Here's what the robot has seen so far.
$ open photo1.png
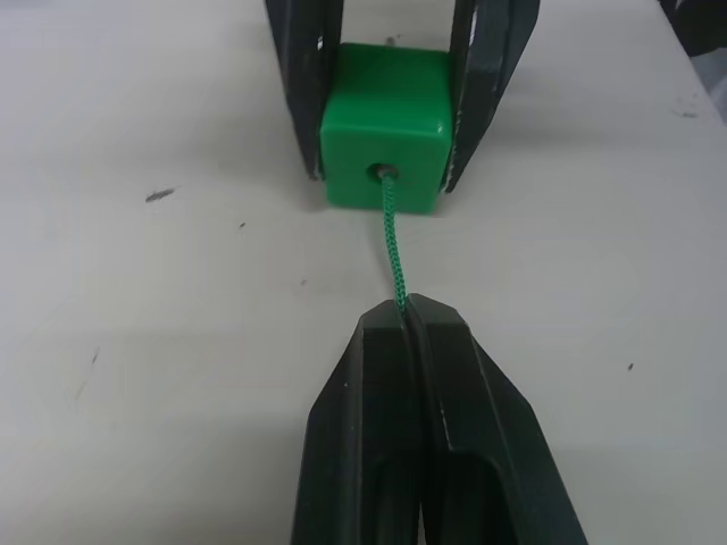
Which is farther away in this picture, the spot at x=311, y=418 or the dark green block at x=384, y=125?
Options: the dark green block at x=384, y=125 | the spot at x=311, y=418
the dark green block at x=384, y=125
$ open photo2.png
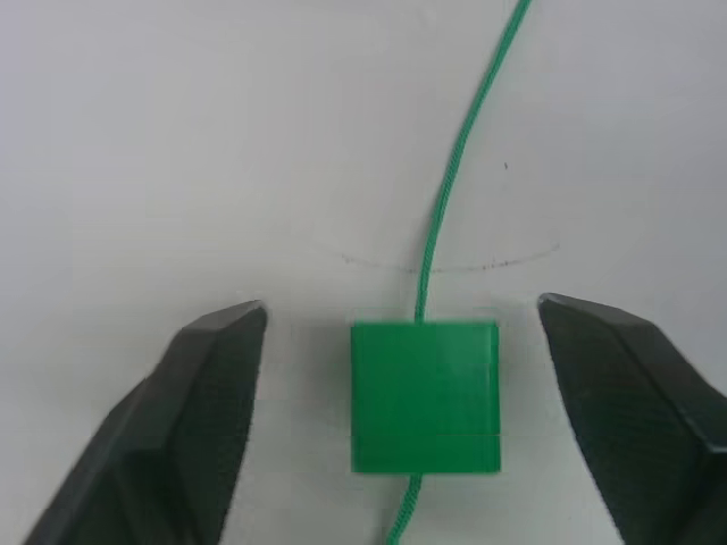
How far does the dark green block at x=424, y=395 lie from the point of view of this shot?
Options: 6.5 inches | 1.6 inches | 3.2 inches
3.2 inches
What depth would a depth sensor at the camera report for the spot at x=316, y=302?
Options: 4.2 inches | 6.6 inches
4.2 inches
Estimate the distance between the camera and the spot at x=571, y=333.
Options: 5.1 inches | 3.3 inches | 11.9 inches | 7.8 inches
3.3 inches
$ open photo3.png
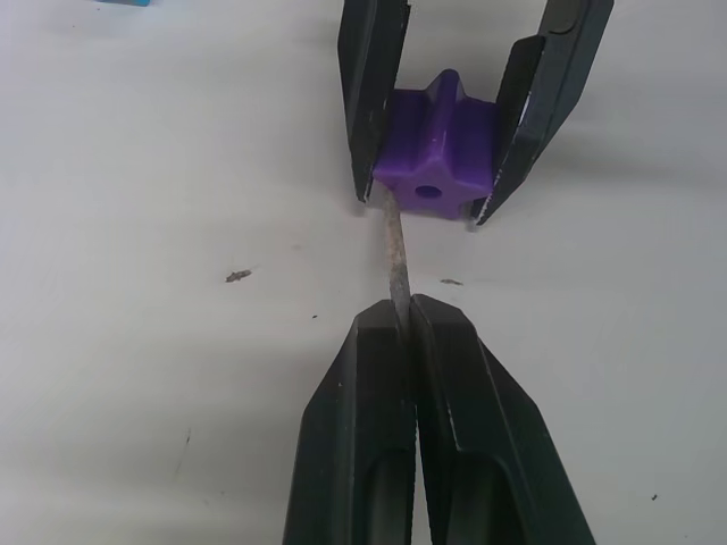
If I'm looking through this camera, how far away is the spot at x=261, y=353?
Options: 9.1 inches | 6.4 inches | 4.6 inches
4.6 inches
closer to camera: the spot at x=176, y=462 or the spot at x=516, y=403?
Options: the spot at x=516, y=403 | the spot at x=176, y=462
the spot at x=516, y=403
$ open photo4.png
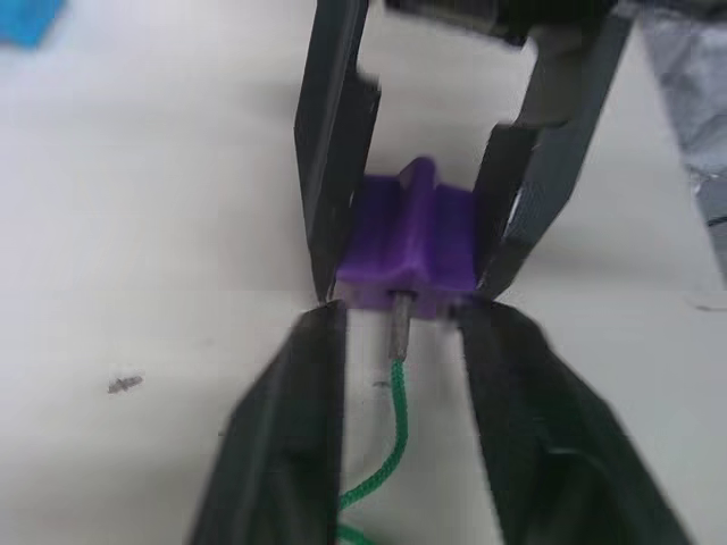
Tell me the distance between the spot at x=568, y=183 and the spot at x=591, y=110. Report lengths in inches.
0.6 inches
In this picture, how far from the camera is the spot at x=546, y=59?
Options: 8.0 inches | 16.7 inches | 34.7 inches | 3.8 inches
3.8 inches
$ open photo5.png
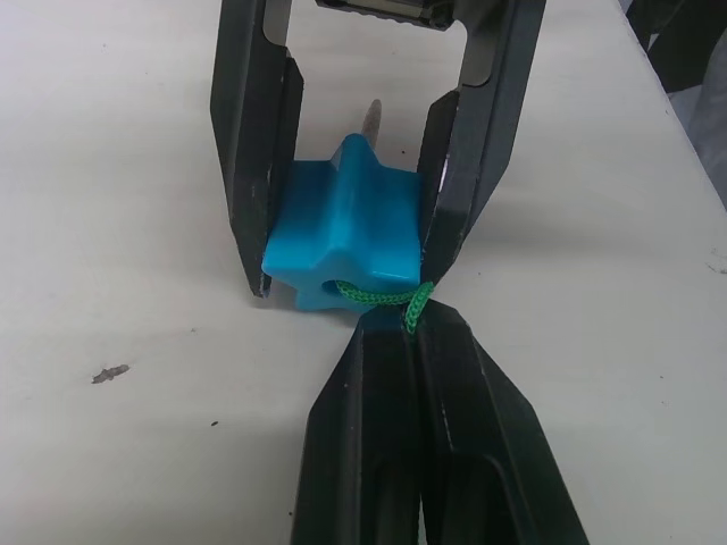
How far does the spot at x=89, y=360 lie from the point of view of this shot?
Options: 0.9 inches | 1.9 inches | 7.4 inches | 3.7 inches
3.7 inches
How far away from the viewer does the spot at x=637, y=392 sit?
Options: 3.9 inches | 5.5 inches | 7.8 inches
3.9 inches
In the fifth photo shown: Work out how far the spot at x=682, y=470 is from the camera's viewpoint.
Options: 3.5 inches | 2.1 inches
3.5 inches
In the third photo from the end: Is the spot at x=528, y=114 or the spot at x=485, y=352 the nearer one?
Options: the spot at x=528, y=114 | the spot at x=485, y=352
the spot at x=485, y=352
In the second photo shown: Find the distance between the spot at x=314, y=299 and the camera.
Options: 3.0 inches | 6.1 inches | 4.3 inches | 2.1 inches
4.3 inches
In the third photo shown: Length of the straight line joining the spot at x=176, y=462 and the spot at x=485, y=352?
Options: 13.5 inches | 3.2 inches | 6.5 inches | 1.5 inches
3.2 inches
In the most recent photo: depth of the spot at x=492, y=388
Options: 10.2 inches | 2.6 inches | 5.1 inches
2.6 inches
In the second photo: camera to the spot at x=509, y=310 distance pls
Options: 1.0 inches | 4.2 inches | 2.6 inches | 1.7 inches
4.2 inches
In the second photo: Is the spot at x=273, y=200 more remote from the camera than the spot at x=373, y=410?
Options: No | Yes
Yes
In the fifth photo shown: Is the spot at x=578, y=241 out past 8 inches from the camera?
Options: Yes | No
No
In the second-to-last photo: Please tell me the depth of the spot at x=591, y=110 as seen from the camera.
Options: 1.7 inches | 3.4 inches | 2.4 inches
3.4 inches
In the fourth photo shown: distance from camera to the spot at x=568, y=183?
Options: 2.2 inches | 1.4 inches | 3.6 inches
3.6 inches
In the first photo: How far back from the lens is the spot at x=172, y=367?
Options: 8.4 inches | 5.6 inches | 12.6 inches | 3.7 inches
3.7 inches
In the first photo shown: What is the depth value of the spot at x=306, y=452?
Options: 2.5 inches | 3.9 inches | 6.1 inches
2.5 inches
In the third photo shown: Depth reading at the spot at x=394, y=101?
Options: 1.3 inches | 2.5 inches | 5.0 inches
5.0 inches
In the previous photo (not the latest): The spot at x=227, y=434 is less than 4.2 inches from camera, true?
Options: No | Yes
Yes
